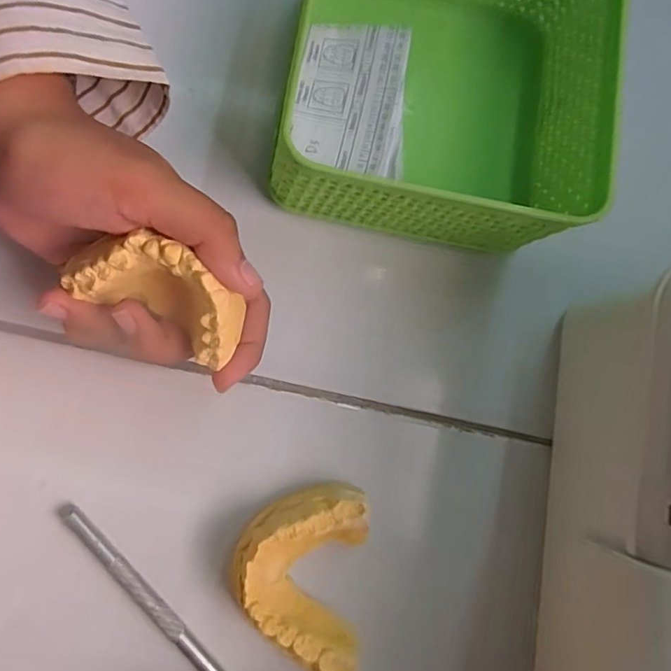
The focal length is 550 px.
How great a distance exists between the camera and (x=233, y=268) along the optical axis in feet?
0.584

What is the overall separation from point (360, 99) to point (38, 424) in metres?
0.209

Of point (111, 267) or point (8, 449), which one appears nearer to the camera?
point (111, 267)

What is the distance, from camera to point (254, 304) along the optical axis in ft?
0.693

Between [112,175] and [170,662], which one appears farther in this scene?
[170,662]

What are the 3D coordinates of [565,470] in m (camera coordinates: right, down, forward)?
(0.092, 0.053, 0.256)

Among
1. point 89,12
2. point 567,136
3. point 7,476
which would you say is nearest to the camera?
point 89,12

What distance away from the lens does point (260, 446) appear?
0.831 feet

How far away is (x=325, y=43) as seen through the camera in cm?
25.0

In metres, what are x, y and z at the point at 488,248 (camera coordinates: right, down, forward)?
(0.069, -0.043, 0.268)

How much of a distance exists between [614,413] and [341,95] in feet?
0.575

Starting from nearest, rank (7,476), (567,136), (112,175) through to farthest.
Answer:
(112,175)
(7,476)
(567,136)

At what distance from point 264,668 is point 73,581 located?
0.088m

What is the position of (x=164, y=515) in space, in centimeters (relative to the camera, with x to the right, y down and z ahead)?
(-7.7, 7.8, 24.2)

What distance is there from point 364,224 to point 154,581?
181mm

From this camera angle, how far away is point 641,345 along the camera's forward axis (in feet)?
0.756

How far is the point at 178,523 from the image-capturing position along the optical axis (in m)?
0.243

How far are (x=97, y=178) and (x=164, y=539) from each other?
159 millimetres

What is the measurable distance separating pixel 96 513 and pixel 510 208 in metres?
0.211

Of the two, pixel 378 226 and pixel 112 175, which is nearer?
pixel 112 175

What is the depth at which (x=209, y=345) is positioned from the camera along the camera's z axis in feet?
0.629

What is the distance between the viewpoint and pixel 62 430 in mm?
234

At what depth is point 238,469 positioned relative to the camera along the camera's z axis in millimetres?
251
